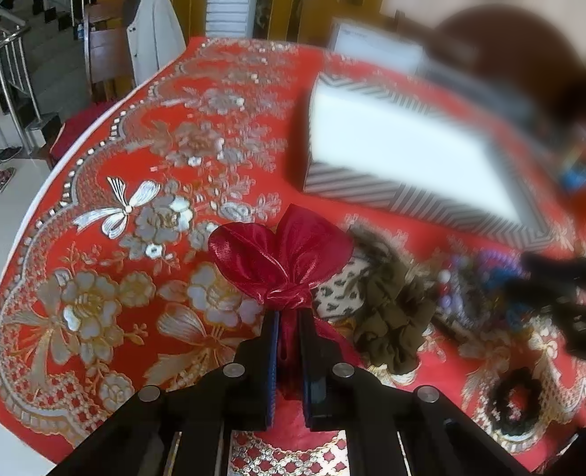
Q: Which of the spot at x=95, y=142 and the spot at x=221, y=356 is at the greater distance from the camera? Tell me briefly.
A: The spot at x=95, y=142 is the more distant one.
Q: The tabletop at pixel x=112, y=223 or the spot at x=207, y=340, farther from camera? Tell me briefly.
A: It would be the tabletop at pixel x=112, y=223.
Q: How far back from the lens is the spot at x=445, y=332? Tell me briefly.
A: Somewhere near 180 millimeters.
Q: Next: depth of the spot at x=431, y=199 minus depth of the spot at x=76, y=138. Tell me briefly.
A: Estimated -513 millimeters.
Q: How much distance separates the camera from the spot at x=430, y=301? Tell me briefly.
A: 173 millimeters or so.
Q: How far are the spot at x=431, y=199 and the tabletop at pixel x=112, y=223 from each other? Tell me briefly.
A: I'd say 272 millimeters.
